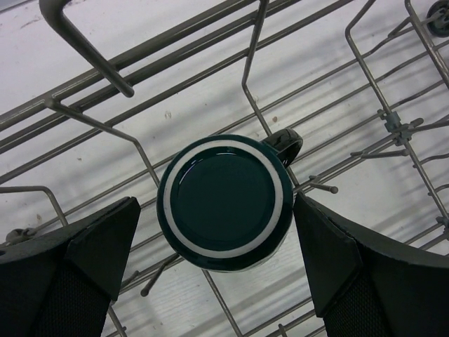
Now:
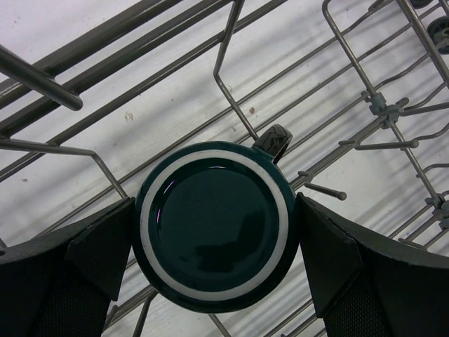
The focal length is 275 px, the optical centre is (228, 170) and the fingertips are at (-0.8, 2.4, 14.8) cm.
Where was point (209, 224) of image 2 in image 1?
[216, 198]
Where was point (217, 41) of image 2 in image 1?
[243, 55]
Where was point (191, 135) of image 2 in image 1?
[218, 133]
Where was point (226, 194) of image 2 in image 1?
[232, 176]
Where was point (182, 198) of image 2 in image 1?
[197, 175]
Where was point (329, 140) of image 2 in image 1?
[345, 153]
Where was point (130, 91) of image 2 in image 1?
[169, 90]
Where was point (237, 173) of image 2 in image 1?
[245, 161]
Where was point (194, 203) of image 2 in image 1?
[207, 180]
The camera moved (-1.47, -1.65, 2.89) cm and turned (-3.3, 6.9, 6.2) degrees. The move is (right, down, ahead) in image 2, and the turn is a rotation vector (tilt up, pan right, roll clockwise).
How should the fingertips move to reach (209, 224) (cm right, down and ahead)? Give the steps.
In image 1: (216, 198)
Lens distortion: small
Corrected for the turn = (216, 198) rotated by (3.3, -6.9, -6.2) degrees = (185, 185)
Parallax in y = 185 - 224 = -39 px
Pixels from centre = 185 - 170 = 15 px
Depth = (focal length * move down - pixels from centre * move ahead) / parallax = (275 * (-1.65) - 15 * 2.89) / (-39) = (-453.75 - 43.35) / (-39) = -497.1 / (-39) = 12.7 cm
Right of the camera = (x - centre x) * depth / focal length = (209 - 228) * 12.7 / 275 = -0.9 cm
Down from the camera = (y - centre y) * depth / focal length = (224 - 170) * 12.7 / 275 = 2.5 cm
Offset = (right, down, depth) - fingertips = (-0.9, 2.5, 12.7) - (-0.8, 2.4, 14.8) = (-0.1, 0.1, -2.1) cm
Between the fingers? maybe
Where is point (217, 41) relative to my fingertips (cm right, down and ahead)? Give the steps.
In image 1: (243, 55)
Lens distortion: small
Corrected for the turn = (243, 55) rotated by (3.3, -6.9, -6.2) degrees = (196, 36)
Parallax in x = 196 - 217 = -21 px
Pixels from centre = 196 - 228 = -32 px
Depth = (focal length * move right - pixels from centre * move ahead) / parallax = (275 * (-1.47) - (-32) * 2.89) / (-21) = (-404.25 - (-92.48)) / (-21) = -311.77 / (-21) = 14.8 cm
Right of the camera = (x - centre x) * depth / focal length = (217 - 228) * 14.8 / 275 = -0.6 cm
Down from the camera = (y - centre y) * depth / focal length = (41 - 170) * 14.8 / 275 = -6.9 cm
Offset = (right, down, depth) - fingertips = (-0.6, -6.9, 14.8) - (-0.8, 2.4, 14.8) = (0.2, -9.3, 0.0) cm
Between the fingers? no
